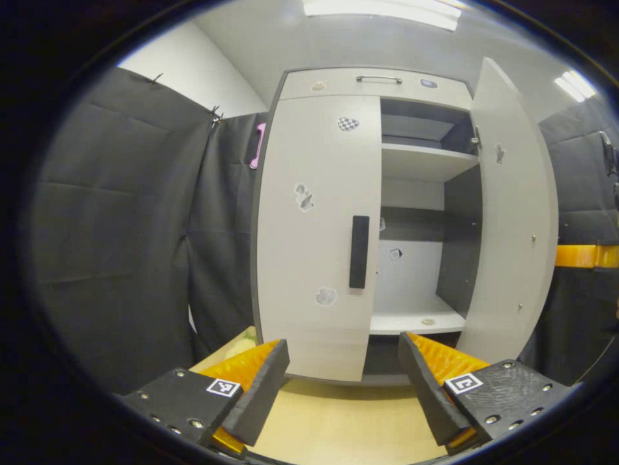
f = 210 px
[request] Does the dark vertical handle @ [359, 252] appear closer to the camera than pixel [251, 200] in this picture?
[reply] Yes
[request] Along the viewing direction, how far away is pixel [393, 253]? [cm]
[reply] Roughly 64.6 cm from the viewpoint.
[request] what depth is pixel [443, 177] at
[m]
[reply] I'd estimate 0.525 m.
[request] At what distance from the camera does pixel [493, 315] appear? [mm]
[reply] Somewhere near 250 mm.
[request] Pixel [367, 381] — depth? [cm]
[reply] Roughly 41.5 cm.
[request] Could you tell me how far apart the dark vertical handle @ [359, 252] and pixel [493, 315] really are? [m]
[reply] Roughly 0.314 m.
